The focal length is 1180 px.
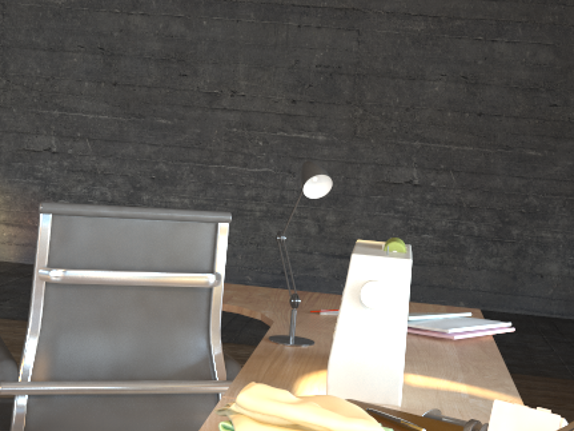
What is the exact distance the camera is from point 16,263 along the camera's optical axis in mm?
9803

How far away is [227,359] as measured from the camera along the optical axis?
109 inches

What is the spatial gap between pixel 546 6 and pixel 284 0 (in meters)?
2.11

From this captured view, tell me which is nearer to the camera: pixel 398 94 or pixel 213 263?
pixel 213 263

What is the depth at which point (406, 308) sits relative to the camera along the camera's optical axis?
7.08 feet

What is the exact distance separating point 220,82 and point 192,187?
0.89 m

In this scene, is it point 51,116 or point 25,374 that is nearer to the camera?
point 25,374

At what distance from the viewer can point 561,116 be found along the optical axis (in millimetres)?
9358

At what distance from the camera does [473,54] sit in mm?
9395

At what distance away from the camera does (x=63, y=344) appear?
2593 millimetres

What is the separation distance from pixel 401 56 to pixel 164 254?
23.0 feet

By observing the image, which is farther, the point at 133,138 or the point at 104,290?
the point at 133,138

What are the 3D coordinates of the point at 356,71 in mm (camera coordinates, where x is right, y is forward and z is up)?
(563, 9490, 1166)

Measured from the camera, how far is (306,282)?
31.6 feet

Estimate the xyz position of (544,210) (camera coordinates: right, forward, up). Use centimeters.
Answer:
(204, 942, 5)

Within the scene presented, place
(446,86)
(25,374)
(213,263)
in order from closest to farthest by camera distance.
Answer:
(25,374) < (213,263) < (446,86)

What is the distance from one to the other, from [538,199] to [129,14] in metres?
3.65

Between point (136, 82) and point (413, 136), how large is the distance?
2321 millimetres

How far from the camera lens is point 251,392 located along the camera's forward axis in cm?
160

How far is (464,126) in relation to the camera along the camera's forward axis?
31.0 feet

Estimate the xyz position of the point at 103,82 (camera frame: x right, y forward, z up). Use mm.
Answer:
(-1529, 9701, 1105)

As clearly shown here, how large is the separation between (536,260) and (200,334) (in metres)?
7.07

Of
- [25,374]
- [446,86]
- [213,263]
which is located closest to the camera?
[25,374]
